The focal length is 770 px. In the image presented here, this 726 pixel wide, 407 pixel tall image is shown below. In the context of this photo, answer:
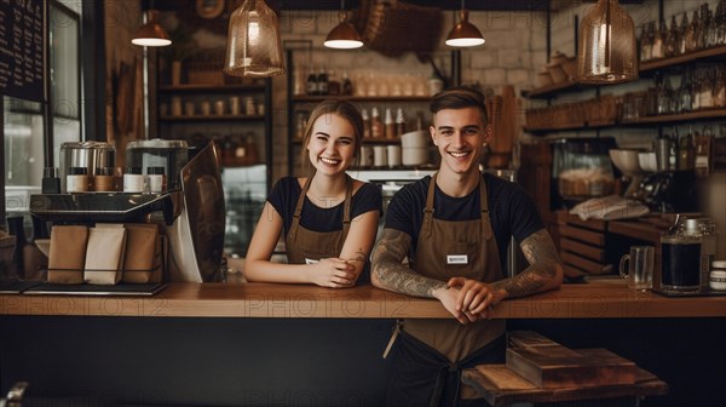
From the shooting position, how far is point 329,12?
762cm

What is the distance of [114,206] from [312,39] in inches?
220

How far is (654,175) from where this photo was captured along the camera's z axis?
16.5 feet

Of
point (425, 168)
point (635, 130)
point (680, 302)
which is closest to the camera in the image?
point (680, 302)

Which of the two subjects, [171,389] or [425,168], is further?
[425,168]

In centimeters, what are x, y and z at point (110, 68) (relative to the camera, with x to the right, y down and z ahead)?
(-204, -109, 620)

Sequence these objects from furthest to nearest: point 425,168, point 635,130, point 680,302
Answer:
point 635,130, point 425,168, point 680,302

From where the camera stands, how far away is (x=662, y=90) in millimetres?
5141

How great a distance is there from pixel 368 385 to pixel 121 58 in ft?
16.0

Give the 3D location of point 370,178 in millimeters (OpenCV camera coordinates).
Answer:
(50, -157, 4848)

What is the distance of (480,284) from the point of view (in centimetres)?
219

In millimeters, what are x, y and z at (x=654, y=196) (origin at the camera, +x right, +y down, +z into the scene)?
(1874, -43, 4941)

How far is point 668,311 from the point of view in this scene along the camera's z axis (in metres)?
2.25

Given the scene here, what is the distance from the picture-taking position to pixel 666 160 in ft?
16.6

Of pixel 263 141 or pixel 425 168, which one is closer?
pixel 425 168

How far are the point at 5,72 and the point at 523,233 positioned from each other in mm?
2140

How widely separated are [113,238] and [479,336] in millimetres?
1164

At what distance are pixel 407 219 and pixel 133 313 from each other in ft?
2.93

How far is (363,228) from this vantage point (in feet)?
8.63

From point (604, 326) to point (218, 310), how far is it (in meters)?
1.23

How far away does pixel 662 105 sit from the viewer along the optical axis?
5.12m

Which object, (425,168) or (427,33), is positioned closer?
(425,168)

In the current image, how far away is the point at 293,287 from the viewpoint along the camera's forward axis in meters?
2.47
